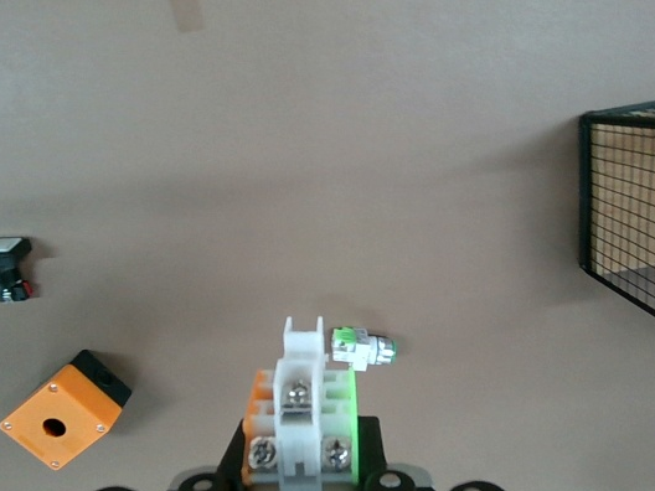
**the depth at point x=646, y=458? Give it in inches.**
about 22.2 in

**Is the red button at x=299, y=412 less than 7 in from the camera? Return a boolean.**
true

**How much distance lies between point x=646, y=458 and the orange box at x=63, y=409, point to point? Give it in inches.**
about 25.9 in

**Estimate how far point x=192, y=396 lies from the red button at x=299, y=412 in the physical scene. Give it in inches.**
about 17.4 in

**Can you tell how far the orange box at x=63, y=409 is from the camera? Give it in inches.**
about 17.6 in

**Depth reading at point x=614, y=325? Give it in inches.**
about 20.0 in

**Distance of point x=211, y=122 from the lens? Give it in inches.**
about 17.2 in

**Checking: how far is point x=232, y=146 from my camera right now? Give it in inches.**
about 17.5 in

